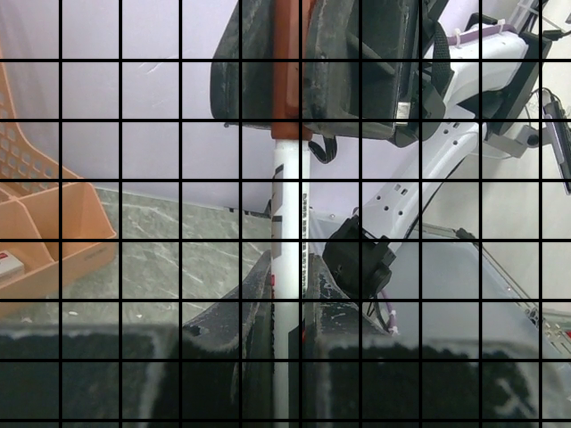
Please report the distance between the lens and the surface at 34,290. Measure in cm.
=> around 42.0 cm
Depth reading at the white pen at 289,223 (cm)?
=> around 9.9 cm
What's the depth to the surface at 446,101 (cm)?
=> around 32.4 cm
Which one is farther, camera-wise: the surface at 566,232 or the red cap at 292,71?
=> the surface at 566,232
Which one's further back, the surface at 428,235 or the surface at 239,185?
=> the surface at 428,235
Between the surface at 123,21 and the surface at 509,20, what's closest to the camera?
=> the surface at 123,21
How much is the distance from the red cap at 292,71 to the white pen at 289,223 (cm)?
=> around 3.7 cm
